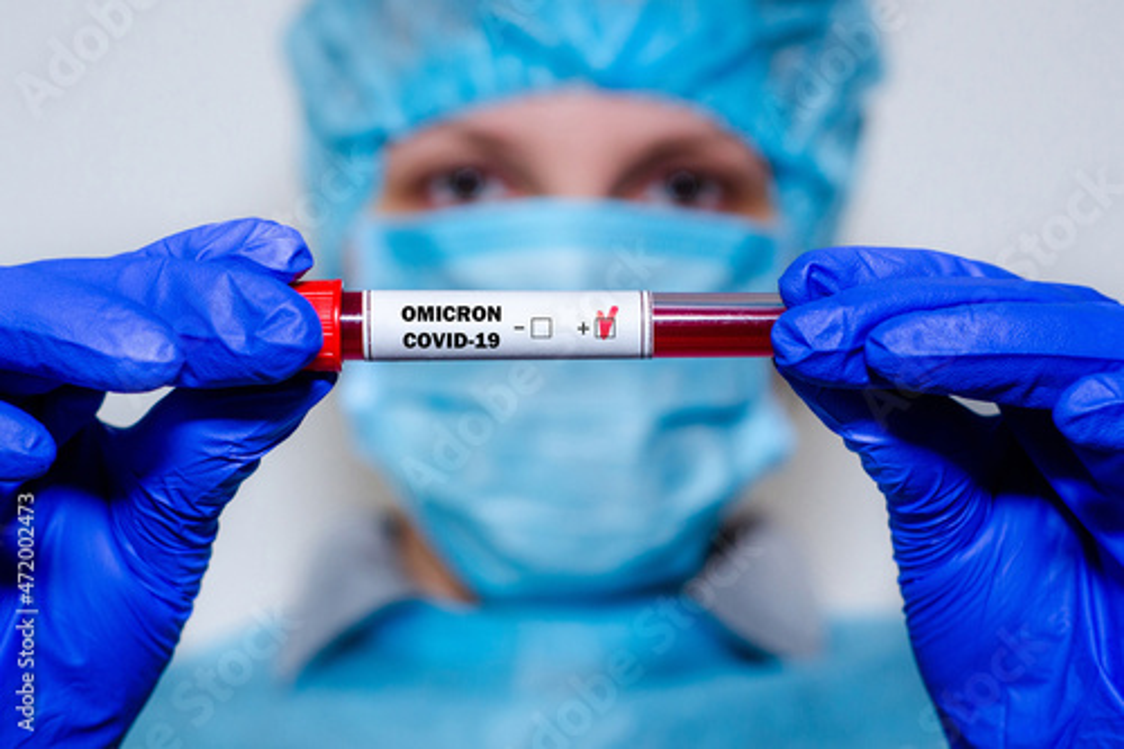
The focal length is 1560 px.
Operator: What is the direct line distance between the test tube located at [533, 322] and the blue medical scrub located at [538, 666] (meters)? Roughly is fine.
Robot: 0.17 m
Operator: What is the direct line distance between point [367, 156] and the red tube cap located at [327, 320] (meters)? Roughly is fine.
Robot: 0.13 m
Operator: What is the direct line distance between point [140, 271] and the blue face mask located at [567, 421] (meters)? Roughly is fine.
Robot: 0.14 m
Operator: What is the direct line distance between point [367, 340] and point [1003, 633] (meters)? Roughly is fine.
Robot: 0.15 m
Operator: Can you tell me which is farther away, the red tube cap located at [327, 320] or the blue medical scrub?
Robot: The blue medical scrub
